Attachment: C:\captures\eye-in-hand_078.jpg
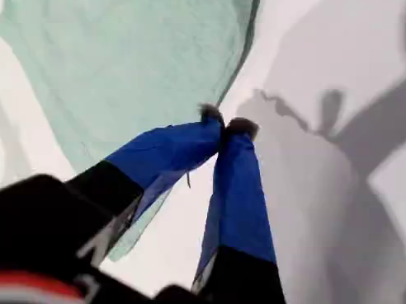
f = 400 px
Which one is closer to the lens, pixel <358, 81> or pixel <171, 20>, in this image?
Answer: Pixel <358, 81>
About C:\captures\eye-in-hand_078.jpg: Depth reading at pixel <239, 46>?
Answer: 22.1 cm
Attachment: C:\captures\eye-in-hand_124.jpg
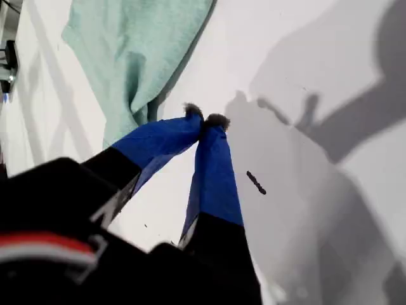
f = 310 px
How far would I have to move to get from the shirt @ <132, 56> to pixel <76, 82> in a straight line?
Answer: 15.9 cm
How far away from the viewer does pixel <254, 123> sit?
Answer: 19.7 cm
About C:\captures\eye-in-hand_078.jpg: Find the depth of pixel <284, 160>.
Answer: 20.1 cm
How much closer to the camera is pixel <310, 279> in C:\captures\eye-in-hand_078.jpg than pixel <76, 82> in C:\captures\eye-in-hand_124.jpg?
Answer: 19.4 cm
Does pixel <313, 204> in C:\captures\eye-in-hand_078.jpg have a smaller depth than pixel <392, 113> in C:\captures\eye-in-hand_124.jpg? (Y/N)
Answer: N
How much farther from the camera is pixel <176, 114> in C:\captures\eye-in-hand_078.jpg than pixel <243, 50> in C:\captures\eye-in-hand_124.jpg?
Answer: 5.2 cm
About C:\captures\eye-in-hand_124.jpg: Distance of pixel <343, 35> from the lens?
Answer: 15.7 cm
